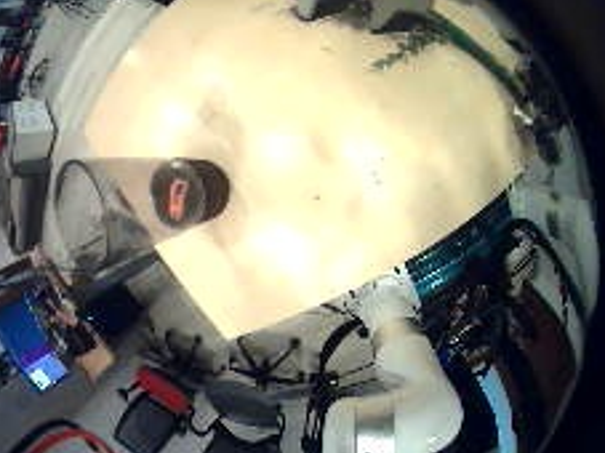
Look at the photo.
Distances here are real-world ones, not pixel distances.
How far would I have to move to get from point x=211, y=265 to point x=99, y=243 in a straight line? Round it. approx. 10 inches
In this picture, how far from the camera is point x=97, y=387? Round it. approx. 33 inches
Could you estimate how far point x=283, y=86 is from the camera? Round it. approx. 12 inches
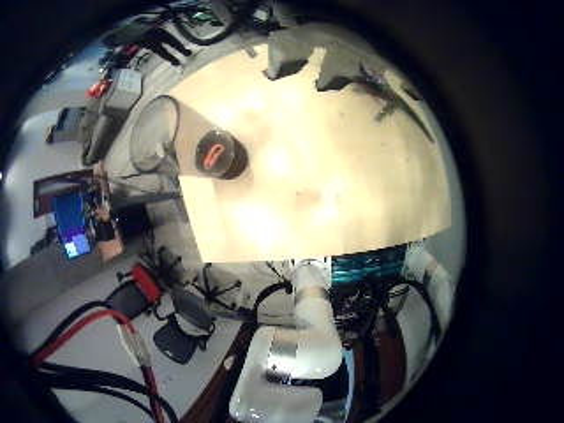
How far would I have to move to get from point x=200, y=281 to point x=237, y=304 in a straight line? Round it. approx. 23 inches
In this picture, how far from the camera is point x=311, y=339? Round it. approx. 6 inches
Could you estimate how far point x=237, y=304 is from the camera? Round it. approx. 59 inches
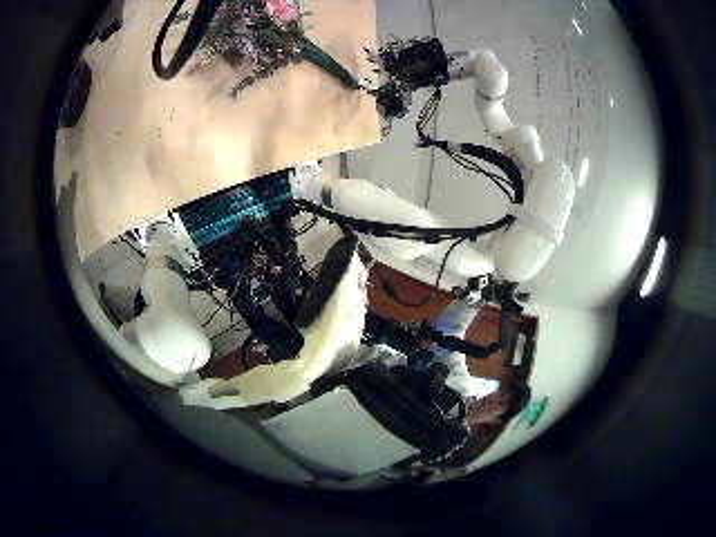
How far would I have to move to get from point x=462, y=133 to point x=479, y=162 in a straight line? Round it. approx. 8 inches
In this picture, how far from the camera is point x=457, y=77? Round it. approx. 13 inches
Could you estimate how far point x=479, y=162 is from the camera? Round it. approx. 35 inches
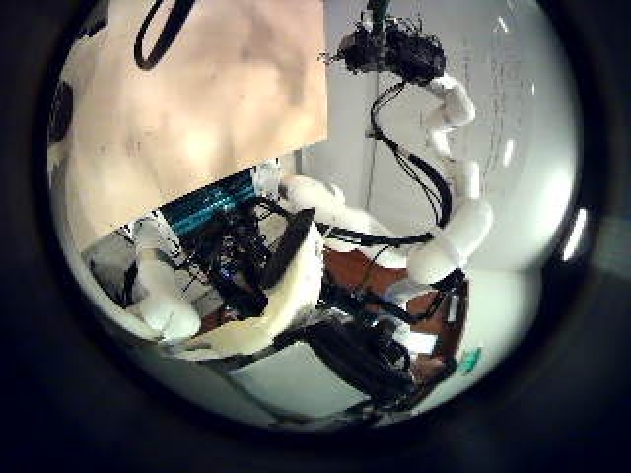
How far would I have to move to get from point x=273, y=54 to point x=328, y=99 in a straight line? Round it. approx. 33 inches
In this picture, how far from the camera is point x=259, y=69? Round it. approx. 16 inches
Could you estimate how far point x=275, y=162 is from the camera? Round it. approx. 23 inches
